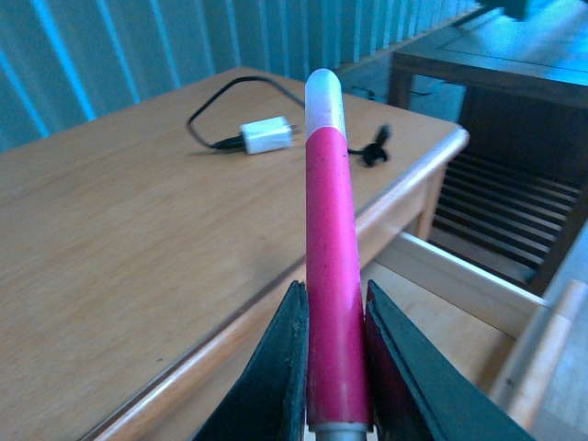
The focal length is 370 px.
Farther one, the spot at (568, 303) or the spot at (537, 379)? the spot at (568, 303)
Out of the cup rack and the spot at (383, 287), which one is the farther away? no cup rack in view
